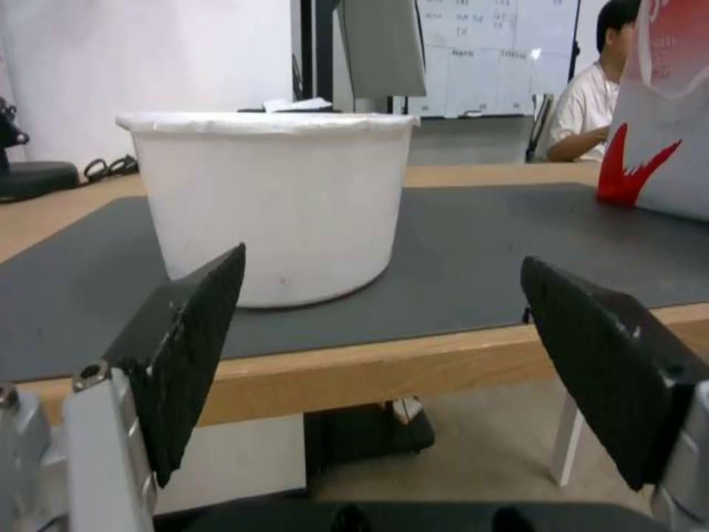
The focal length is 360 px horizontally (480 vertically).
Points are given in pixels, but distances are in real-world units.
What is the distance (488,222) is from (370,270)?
24.3 centimetres

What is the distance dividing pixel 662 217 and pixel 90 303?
670 millimetres

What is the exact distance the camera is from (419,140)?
120.55 inches

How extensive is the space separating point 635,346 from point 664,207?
20.97 inches

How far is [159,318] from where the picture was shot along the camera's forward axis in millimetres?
90

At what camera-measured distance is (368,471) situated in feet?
3.896

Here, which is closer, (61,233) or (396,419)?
(61,233)

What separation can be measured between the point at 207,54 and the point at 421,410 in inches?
43.82

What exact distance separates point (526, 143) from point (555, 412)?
7.893 ft

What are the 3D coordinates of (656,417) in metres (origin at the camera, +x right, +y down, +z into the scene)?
(0.063, 0.023, 0.074)

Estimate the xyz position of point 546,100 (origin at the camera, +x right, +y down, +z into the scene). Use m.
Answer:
(1.174, -0.764, 2.174)

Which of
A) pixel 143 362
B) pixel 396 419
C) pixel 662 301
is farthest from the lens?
pixel 396 419

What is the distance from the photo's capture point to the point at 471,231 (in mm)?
439

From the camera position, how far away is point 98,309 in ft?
0.845

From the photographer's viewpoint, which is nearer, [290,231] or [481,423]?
[290,231]

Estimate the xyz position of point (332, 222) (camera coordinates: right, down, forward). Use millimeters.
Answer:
(-15, -24, 256)

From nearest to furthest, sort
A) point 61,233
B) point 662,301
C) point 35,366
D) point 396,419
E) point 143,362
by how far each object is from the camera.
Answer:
point 143,362 → point 35,366 → point 662,301 → point 61,233 → point 396,419

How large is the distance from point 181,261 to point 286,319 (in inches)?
3.22

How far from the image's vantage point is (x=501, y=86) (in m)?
2.960

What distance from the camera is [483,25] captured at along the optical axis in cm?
277.7

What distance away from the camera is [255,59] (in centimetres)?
77.2

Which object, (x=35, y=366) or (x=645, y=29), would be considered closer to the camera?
(x=35, y=366)

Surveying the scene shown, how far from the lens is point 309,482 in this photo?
3.763ft
